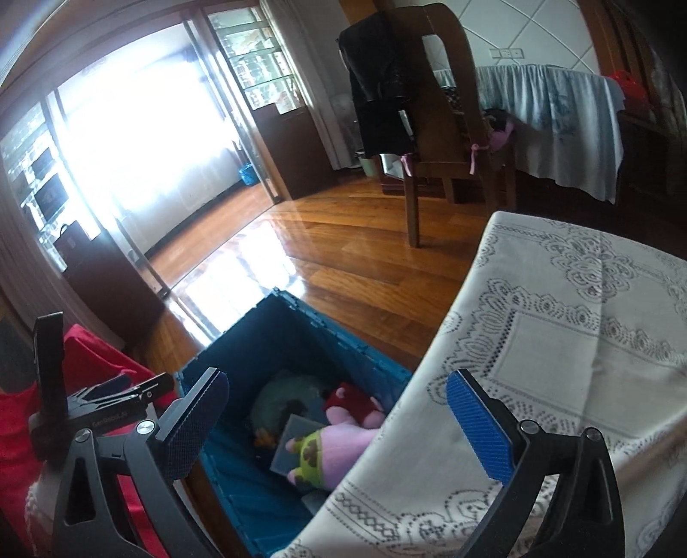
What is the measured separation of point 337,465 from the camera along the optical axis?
44.2cm

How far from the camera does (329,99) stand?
78.52 inches

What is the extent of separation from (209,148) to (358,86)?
3506 millimetres

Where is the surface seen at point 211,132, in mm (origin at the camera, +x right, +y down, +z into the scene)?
(-1875, -2379, 3047)

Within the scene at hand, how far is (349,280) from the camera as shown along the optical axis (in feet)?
3.789

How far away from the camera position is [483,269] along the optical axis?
0.301m

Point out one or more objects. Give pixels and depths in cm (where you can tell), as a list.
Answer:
- grey flat card (296, 434): 58.7 cm
- blue plastic crate (284, 322): 78.5 cm
- wooden chair (434, 129): 74.7 cm
- white lace cloth (558, 344)
- pink star plush (344, 438): 48.0 cm
- pale green round cushion (284, 391): 73.3 cm

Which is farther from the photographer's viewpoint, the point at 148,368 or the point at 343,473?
the point at 148,368

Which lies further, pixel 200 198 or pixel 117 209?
pixel 200 198

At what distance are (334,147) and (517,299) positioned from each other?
2510 millimetres

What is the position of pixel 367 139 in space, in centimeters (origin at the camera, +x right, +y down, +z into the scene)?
(9.9, -52.4, 79.0)

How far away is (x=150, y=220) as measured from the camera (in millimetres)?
2965

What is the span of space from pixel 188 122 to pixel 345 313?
3.710 m

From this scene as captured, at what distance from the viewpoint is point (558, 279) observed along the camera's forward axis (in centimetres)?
24.0

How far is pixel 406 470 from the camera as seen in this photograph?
0.174 meters

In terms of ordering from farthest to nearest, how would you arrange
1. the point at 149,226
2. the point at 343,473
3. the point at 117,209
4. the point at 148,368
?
the point at 149,226 → the point at 117,209 → the point at 148,368 → the point at 343,473

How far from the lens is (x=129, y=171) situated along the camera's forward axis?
2424mm

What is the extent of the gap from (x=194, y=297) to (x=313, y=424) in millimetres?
1413
